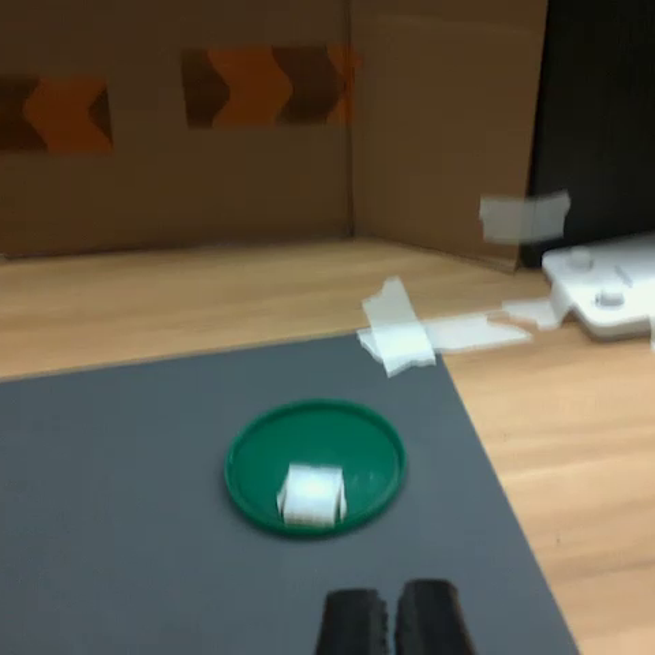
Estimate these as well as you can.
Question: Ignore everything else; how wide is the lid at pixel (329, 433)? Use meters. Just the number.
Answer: 0.088

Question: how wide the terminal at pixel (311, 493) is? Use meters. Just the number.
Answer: 0.031

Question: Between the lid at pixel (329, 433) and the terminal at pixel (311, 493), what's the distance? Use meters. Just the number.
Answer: 0.049

